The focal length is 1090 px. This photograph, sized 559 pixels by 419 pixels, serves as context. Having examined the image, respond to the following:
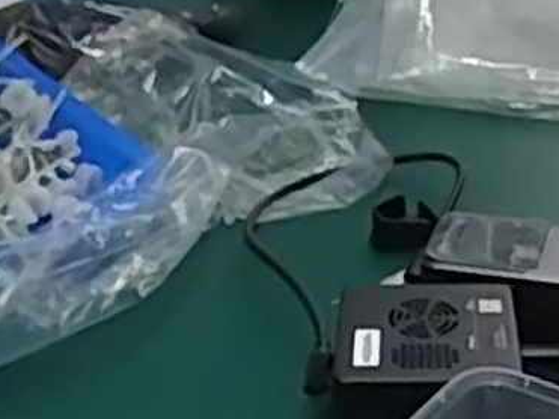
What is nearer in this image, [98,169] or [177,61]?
[98,169]

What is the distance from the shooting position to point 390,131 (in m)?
0.823

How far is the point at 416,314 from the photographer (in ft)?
1.517

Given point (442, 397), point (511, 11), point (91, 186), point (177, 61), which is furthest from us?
point (511, 11)

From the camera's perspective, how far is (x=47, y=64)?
798 millimetres

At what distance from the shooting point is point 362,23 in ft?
3.022

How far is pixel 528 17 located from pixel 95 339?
0.531 m

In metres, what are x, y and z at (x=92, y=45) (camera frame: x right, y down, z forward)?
(-0.133, -0.116, 0.824)

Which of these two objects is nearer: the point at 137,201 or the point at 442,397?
the point at 442,397

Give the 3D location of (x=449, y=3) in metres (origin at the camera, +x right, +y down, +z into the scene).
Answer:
(0.147, -0.176, 0.951)

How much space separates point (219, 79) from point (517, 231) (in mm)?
262

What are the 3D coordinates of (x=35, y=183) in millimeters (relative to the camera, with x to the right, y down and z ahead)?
(-136, -14, 638)

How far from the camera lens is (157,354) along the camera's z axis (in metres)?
0.529

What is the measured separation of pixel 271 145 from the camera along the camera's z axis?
705 millimetres

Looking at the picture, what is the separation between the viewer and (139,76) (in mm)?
773

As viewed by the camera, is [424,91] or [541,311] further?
[424,91]

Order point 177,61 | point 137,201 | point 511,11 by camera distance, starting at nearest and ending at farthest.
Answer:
1. point 137,201
2. point 177,61
3. point 511,11

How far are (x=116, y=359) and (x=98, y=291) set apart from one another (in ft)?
0.128

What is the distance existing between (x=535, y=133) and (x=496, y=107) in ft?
0.115

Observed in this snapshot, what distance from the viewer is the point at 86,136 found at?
0.674m

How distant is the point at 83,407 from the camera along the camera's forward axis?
1.652 feet

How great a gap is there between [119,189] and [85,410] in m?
0.127
